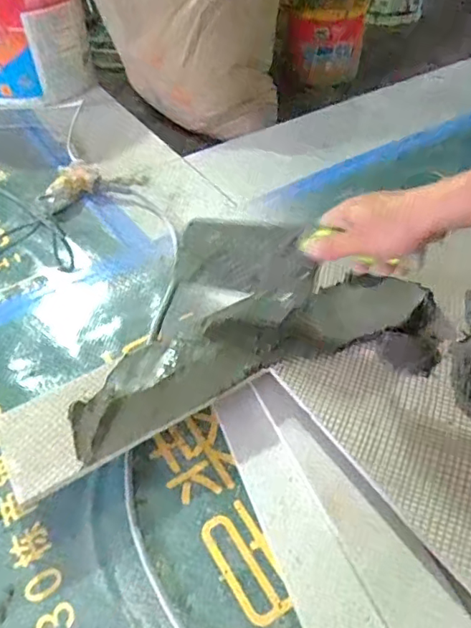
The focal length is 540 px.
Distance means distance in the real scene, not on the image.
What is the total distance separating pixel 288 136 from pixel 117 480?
0.825 metres

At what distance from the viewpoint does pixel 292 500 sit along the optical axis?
1.804 ft

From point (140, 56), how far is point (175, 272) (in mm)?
679

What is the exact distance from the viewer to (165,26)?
39.59 inches

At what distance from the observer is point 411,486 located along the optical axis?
509mm

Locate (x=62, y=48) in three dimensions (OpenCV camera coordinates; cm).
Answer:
(-37.6, -58.1, 113.9)

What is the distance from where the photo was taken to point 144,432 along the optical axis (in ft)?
1.887

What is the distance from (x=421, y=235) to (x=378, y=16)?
158.0cm

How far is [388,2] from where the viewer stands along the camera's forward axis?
168.1 centimetres

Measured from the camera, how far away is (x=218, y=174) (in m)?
0.974

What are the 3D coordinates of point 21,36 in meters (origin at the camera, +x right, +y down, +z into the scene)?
(-0.444, -0.577, 1.086)

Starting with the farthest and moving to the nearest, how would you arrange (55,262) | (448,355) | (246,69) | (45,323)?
(246,69) > (55,262) > (45,323) > (448,355)

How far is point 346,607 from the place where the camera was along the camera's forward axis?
48.6cm

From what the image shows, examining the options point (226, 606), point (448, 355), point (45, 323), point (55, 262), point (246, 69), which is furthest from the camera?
point (246, 69)

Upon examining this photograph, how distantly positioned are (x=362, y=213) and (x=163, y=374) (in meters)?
0.281

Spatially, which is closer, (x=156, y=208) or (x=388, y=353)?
(x=388, y=353)

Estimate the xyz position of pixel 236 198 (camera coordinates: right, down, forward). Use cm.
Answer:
(0.3, -20.5, 92.9)

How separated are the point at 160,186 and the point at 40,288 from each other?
290mm

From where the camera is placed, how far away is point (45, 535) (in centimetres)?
55.5

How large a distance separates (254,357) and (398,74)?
1800 mm

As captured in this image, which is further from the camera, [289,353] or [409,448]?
[289,353]

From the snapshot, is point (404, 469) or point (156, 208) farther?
point (156, 208)

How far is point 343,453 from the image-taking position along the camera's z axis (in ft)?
1.774
